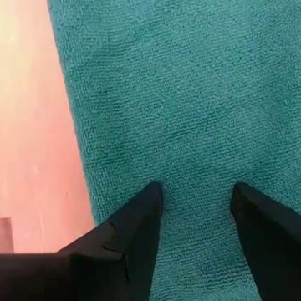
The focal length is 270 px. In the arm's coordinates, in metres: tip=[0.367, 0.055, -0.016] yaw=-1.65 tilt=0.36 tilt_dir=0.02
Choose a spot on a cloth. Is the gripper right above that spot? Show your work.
Cloth: at (261, 100)
Going straight down, the gripper lands at: (202, 197)
Error right in the image ≈ 0.022 m
Error up in the image ≈ 0.039 m
Image right, in the arm's axes = (cos(yaw), sin(yaw)) = (cos(-1.65), sin(-1.65)) = (-0.079, -0.997)
Image up, in the arm's axes = (-sin(yaw), cos(yaw)) = (0.997, -0.079)
Move = error right * image right + error up * image up = 0.022 * (-0.079, -0.997) + 0.039 * (0.997, -0.079) = (0.037, -0.025) m
Target = tip + move = (0.367, 0.055) + (0.037, -0.025) = (0.404, 0.030) m
Length of the move = sqrt(0.037^2 + (-0.025)^2) = 0.045 m
Lined up (within 0.02 m)? 0.045 >= 0.02, so no
